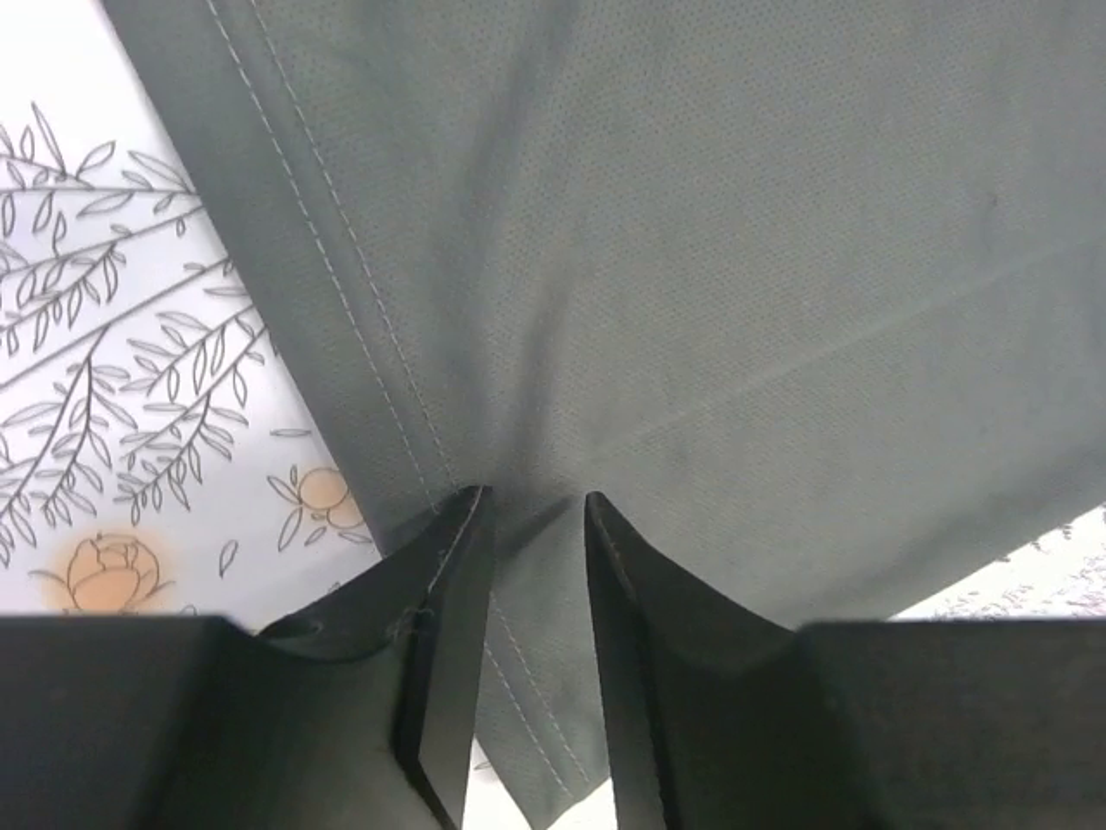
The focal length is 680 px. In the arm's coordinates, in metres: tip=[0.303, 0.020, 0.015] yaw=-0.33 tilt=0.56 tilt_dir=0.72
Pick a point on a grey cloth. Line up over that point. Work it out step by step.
Grey cloth: at (747, 268)
Going straight down, the gripper lands at: (530, 499)
Offset right in the picture ≈ 0.049 m
Offset up in the picture ≈ 0.048 m
Picture right, in the arm's axes = (cos(yaw), sin(yaw)) = (cos(-0.33), sin(-0.33)) = (0.946, -0.324)
Picture up, in the arm's axes = (-sin(yaw), cos(yaw)) = (0.324, 0.946)
Move = offset right * picture right + offset up * picture up = 0.049 * (0.946, -0.324) + 0.048 * (0.324, 0.946) = (0.062, 0.030) m
Target = tip + move = (0.303, 0.020) + (0.062, 0.030) = (0.365, 0.050) m
Length of the move = sqrt(0.062^2 + 0.030^2) = 0.069 m
Lined up to begin with (within 0.02 m)? 0.069 >= 0.02, so no
